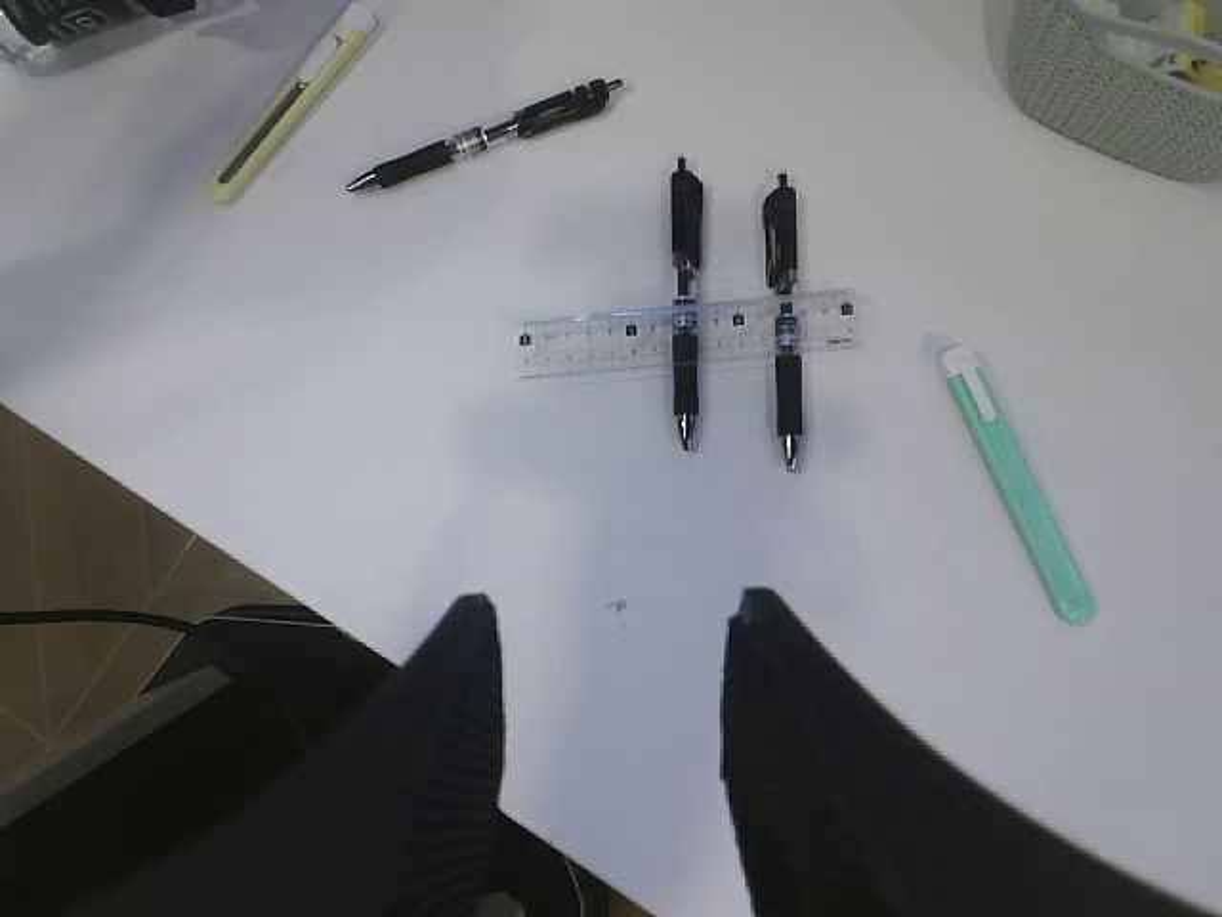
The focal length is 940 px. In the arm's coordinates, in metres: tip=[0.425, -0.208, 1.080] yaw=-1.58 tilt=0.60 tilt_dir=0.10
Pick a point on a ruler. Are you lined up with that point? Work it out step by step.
Ruler: pixel (604, 342)
Where the gripper would land if lowered vertically: (641, 591)
Error right in the image ~ -0.017 m
Error up in the image ~ 0.116 m
Image right, in the arm's axes = (cos(yaw), sin(yaw)) = (cos(-1.58), sin(-1.58)) = (-0.009, -1.000)
Image up, in the arm's axes = (-sin(yaw), cos(yaw)) = (1.000, -0.009)
Move = error right * image right + error up * image up = -0.017 * (-0.009, -1.000) + 0.116 * (1.000, -0.009) = (0.116, 0.016) m
New position = tip + move = (0.425, -0.208) + (0.116, 0.016) = (0.541, -0.192) m
Length of the move = sqrt(0.116**2 + 0.016**2) = 0.117 m
Lined up (within 0.02 m)? 0.117 >= 0.02, so no
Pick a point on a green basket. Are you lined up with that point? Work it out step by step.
Green basket: pixel (1156, 123)
Where the gripper would land if lowered vertically: (641, 591)
Error right in the image ~ 0.226 m
Error up in the image ~ 0.200 m
Image right, in the arm's axes = (cos(yaw), sin(yaw)) = (cos(-1.58), sin(-1.58)) = (-0.009, -1.000)
Image up, in the arm's axes = (-sin(yaw), cos(yaw)) = (1.000, -0.009)
Move = error right * image right + error up * image up = 0.226 * (-0.009, -1.000) + 0.200 * (1.000, -0.009) = (0.198, -0.228) m
New position = tip + move = (0.425, -0.208) + (0.198, -0.228) = (0.623, -0.436) m
Length of the move = sqrt(0.198**2 + (-0.228)**2) = 0.302 m
Lined up (within 0.02 m)? 0.302 >= 0.02, so no
